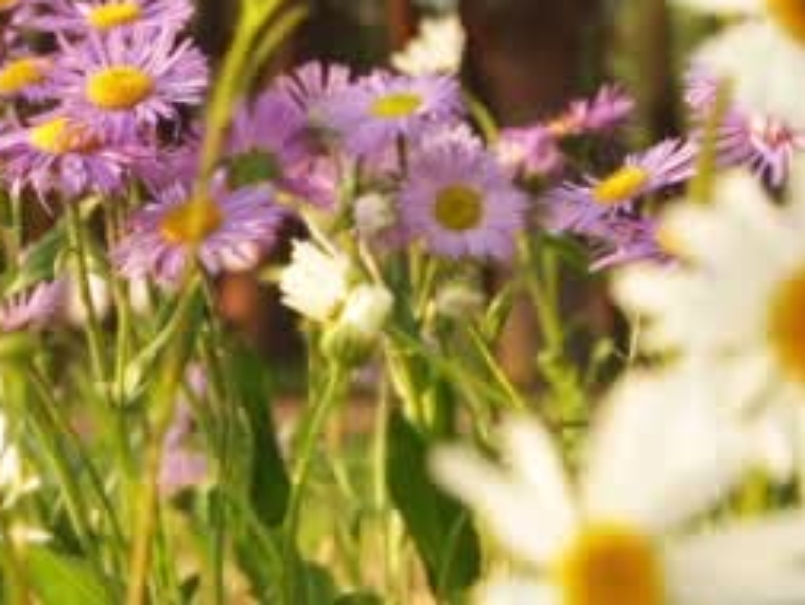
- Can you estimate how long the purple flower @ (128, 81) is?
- about 31 mm
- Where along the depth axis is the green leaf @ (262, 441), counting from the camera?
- about 655 mm
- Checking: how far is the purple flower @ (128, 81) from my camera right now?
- about 625 mm
